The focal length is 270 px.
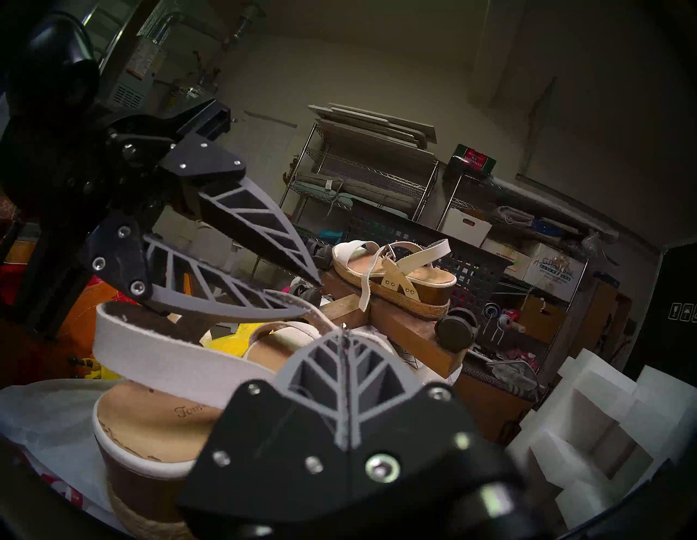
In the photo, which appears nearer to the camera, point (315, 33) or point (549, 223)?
point (549, 223)

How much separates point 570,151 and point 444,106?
1278 mm

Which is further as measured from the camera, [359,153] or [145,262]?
[359,153]

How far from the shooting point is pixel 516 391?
142.7cm

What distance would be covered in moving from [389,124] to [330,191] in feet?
2.492

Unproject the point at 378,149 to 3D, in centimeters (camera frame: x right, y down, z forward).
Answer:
(30.9, -105.2, 238.7)

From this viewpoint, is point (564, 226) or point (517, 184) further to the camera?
point (517, 184)

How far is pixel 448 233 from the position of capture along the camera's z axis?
6.700 feet

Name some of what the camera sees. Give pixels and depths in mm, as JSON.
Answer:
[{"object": "flatter white-strapped platform sandal", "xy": [395, 271], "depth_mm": 368}]

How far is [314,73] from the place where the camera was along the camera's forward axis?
286.0cm

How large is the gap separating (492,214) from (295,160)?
208.9 centimetres

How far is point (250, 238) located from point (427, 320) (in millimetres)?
311

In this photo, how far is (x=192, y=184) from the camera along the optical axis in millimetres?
109

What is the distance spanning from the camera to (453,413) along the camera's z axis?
0.211 ft

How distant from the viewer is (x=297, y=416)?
6.2cm

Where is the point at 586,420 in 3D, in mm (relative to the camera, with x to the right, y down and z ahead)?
(842, 550, 716)

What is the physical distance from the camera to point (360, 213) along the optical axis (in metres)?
0.814

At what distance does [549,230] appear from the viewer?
1883mm
